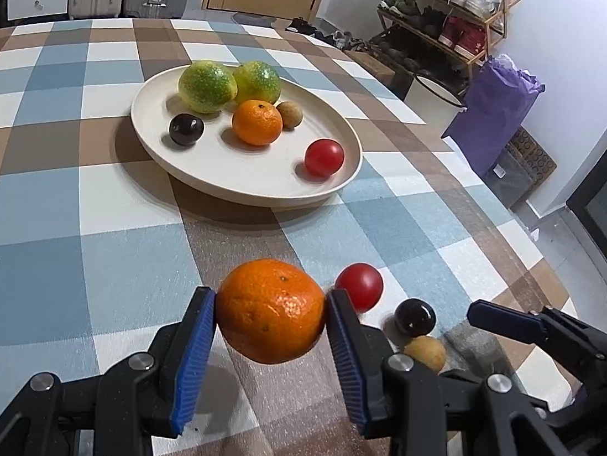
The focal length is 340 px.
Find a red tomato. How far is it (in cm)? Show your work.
Position in the image: (323, 157)
Edge pixels: (306, 149), (341, 166)
Size in pixels = sqrt((341 - 306)^2 + (166 - 149)^2) = 39 px
Actual size ≈ 3.4 cm
Depth = focal length * actual size / size in pixels = 340 * 3.4 / 39 = 29.6 cm
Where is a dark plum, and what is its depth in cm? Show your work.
Position in the image: (185, 129)
Edge pixels: (179, 145), (191, 114)
Size in pixels = sqrt((191 - 179)^2 + (145 - 114)^2) = 33 px
Actual size ≈ 2.8 cm
Depth = focal length * actual size / size in pixels = 340 * 2.8 / 33 = 28.8 cm
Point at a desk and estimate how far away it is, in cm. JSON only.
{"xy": [4, 250], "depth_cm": 17.2}
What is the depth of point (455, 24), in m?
1.353
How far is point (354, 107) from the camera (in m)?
0.466
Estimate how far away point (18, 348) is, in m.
0.137
